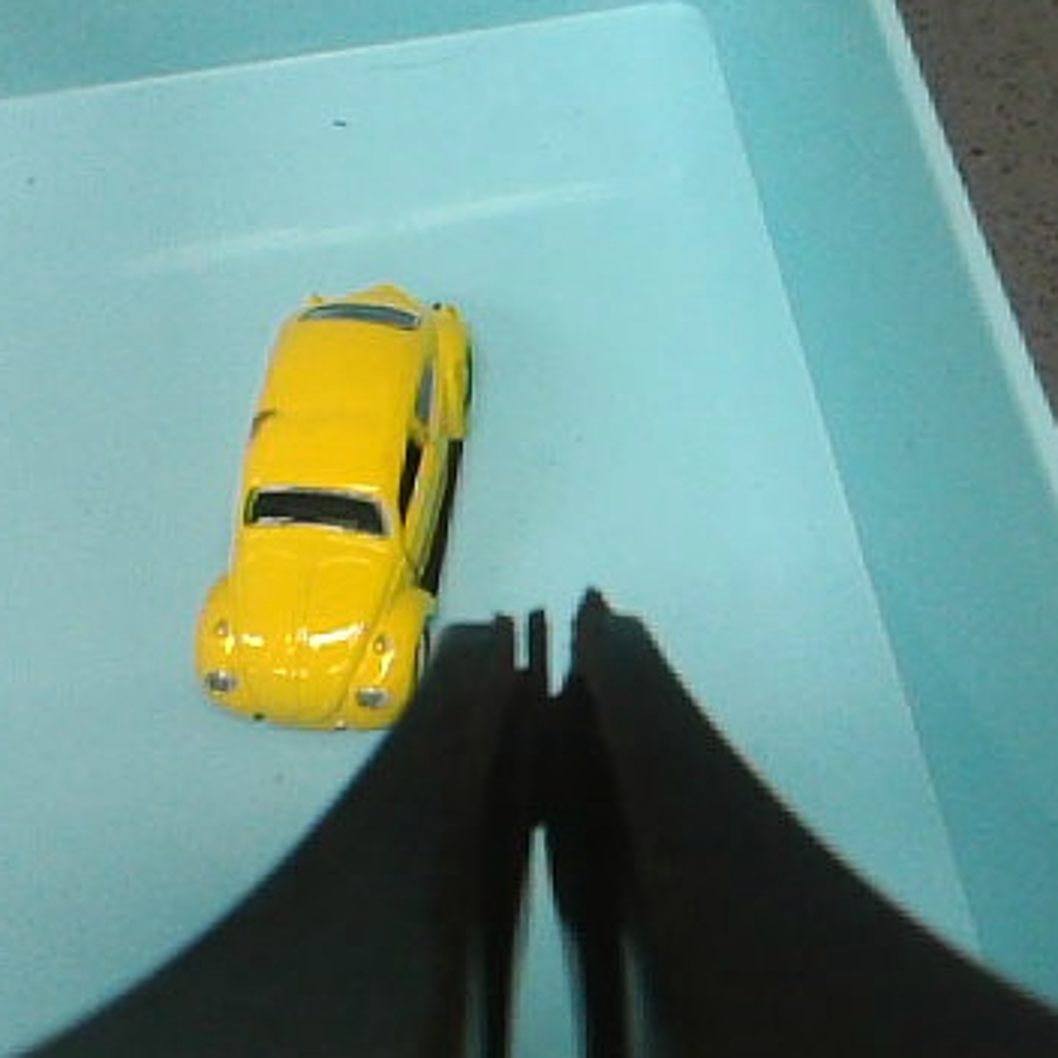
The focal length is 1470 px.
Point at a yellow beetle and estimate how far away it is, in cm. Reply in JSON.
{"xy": [314, 629], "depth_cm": 29.7}
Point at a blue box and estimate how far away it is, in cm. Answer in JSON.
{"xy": [67, 52], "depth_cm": 39.8}
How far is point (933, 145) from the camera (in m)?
0.26
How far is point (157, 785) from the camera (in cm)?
31.0
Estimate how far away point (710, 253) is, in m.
0.37
